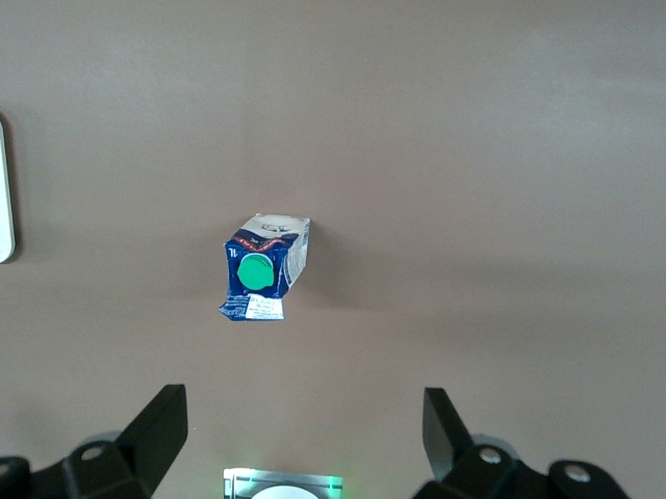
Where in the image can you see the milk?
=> (261, 273)
